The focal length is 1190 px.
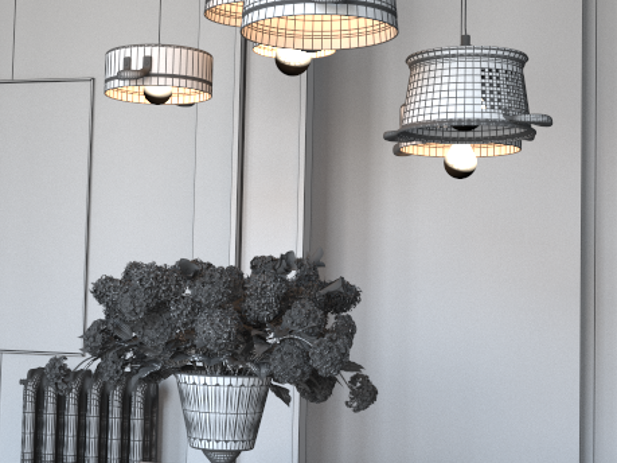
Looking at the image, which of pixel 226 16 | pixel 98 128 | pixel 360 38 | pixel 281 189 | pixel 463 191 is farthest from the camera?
pixel 98 128

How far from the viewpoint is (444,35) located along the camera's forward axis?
5203mm

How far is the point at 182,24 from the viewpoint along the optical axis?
5603 mm

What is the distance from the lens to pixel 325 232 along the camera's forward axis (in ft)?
17.2

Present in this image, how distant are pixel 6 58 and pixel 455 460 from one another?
2.85 meters

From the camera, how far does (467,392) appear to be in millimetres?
5087

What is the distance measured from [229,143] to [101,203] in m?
0.74

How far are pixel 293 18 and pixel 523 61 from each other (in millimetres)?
498

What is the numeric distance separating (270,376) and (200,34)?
2.80 m

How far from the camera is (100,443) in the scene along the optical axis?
530cm

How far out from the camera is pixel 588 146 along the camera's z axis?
5232mm

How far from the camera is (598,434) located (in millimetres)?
5148

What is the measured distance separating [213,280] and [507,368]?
2.62 metres

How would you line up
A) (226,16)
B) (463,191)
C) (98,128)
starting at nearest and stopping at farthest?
(226,16) < (463,191) < (98,128)

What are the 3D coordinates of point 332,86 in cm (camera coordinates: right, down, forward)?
(10, -63, 528)

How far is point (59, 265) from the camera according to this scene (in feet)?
18.5

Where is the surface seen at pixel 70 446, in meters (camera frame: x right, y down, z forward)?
(-1.05, 0.95, 5.21)

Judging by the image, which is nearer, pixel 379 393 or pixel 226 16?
pixel 226 16

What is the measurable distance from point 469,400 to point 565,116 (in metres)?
1.24

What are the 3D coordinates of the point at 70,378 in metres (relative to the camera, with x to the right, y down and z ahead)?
(-1.06, 0.66, 5.24)

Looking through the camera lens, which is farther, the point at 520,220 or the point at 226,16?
the point at 520,220

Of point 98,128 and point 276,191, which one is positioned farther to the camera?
point 98,128

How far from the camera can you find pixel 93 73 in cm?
567
